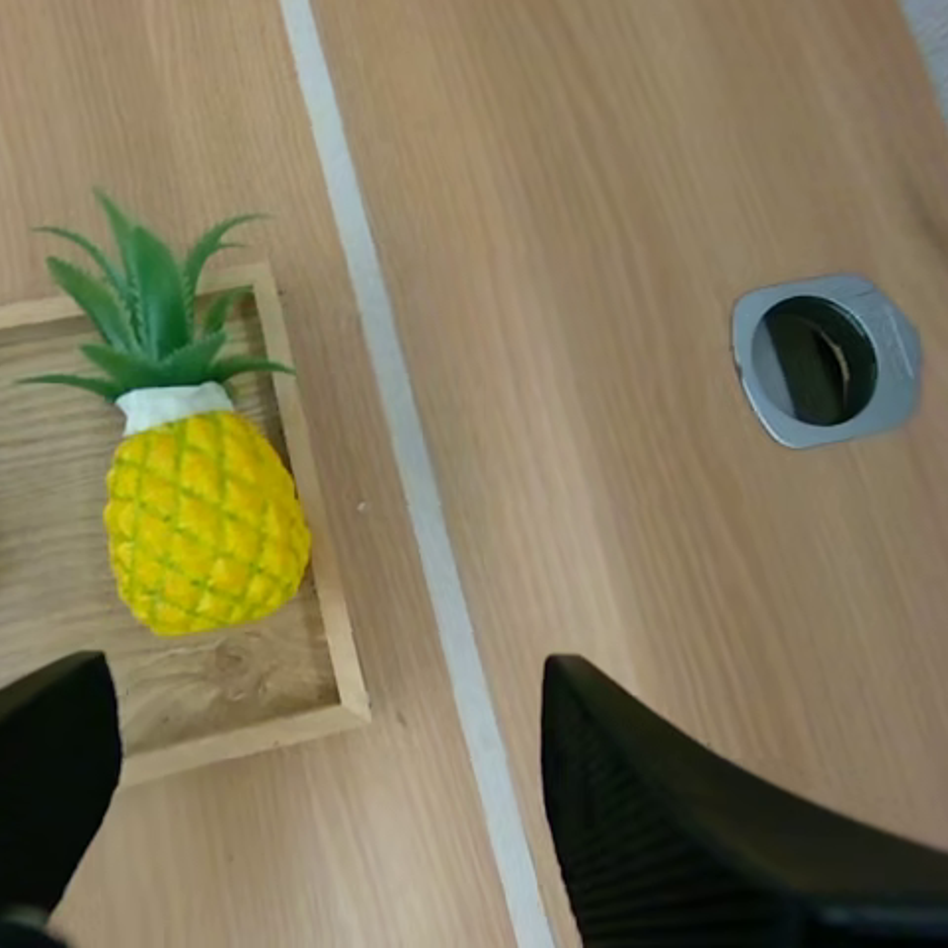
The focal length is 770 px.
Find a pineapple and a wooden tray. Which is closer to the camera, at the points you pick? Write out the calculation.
Pineapple: pixel (202, 514), depth ≈ 20.5 cm
Wooden tray: pixel (22, 449), depth ≈ 25.8 cm
Comparison: 20.5 < 25.8
Closer to the camera: pineapple
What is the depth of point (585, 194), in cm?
30.7
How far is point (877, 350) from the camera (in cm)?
30.9
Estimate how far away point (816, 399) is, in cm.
30.3
